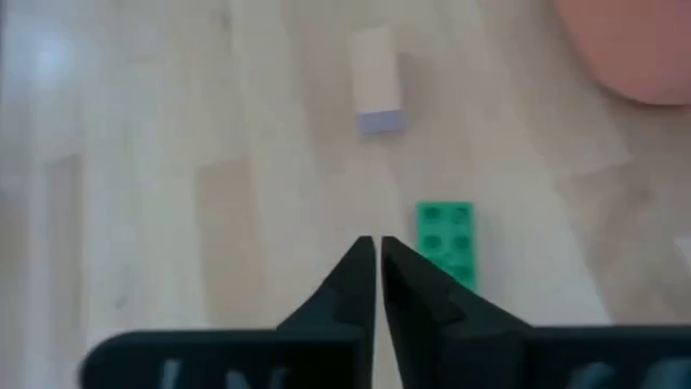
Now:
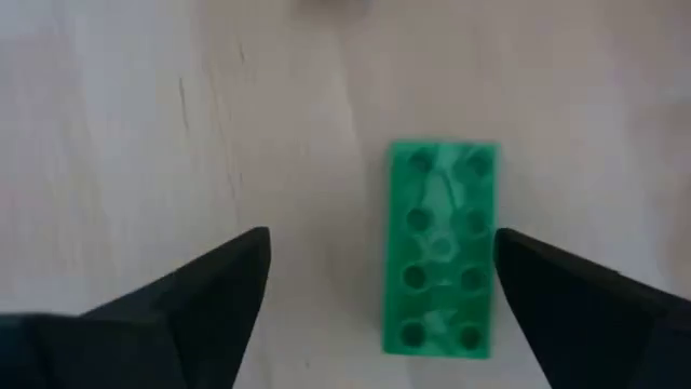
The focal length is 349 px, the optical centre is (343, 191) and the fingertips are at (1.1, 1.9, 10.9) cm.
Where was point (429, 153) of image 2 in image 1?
[437, 208]
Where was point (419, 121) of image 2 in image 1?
[430, 191]
